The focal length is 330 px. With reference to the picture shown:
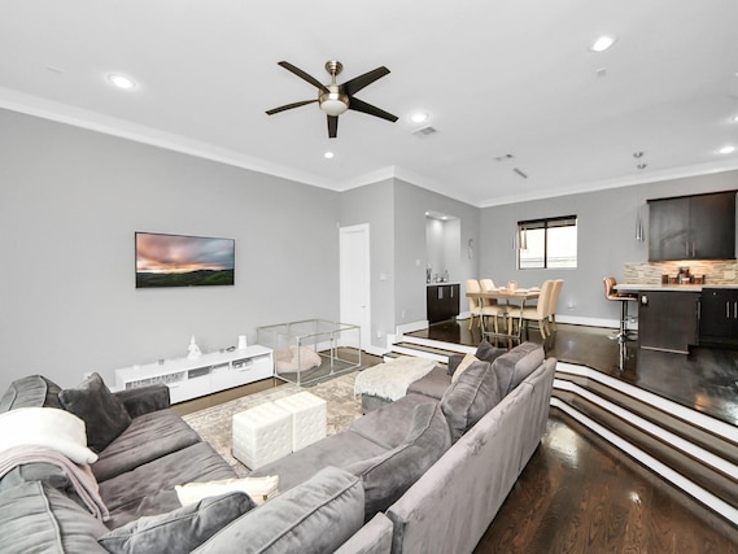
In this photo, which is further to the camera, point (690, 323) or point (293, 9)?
point (690, 323)

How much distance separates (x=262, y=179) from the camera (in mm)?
5173

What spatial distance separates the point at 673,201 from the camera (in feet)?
19.1

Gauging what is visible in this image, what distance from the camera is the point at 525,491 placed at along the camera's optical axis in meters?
2.37

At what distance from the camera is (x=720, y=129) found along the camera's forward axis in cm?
428

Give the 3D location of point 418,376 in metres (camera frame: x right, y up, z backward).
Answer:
(0.50, -1.01, -3.33)

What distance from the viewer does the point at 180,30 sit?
95.3 inches

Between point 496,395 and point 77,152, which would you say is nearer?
point 496,395

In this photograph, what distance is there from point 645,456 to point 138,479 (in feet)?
11.8

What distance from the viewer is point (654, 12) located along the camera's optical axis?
234cm

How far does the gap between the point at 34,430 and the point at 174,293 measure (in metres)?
3.18

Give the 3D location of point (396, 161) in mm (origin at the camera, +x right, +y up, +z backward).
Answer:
(434, 1878, -5313)

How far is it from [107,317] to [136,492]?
2.89 m

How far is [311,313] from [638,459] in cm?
463

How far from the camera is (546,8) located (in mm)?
2285

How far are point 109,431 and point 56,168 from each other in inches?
120

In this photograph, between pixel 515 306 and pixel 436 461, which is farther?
pixel 515 306

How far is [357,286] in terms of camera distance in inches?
245

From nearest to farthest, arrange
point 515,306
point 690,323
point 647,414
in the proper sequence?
point 647,414 → point 690,323 → point 515,306

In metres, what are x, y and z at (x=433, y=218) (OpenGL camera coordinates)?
(1.62, 1.47, -8.27)

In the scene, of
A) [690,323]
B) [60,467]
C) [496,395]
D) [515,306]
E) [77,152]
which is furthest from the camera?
[515,306]

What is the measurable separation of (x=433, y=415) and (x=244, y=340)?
3.73m

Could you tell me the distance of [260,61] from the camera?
2.79 m
